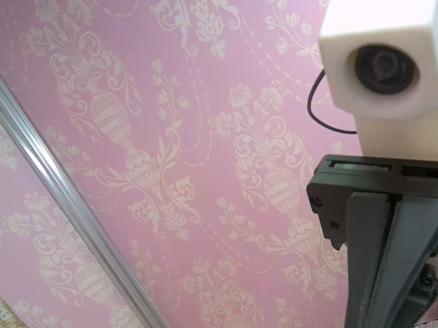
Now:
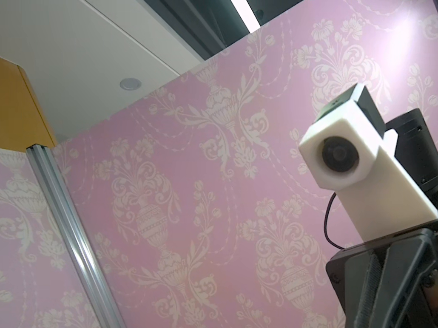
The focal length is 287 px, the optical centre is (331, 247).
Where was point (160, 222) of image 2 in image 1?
[119, 114]
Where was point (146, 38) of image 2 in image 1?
out of view
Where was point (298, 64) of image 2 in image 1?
out of view
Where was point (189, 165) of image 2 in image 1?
[141, 38]
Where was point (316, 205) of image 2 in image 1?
[300, 95]
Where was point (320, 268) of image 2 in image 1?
[305, 170]
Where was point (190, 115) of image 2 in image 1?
out of view
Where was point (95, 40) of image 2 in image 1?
out of view
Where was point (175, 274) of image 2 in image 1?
[147, 175]
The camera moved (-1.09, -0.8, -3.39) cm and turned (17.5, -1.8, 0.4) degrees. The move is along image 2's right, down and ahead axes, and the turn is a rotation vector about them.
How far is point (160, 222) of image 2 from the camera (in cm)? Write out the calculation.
Same point in image 1: (119, 114)
Lens distortion: small, but non-square pixels can throw off triangulation
Depth by eye ≈ 71.1 cm
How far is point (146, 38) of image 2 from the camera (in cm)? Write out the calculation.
Same point in image 1: out of view, so can't triangulate
Depth by eye ≈ 188.5 cm
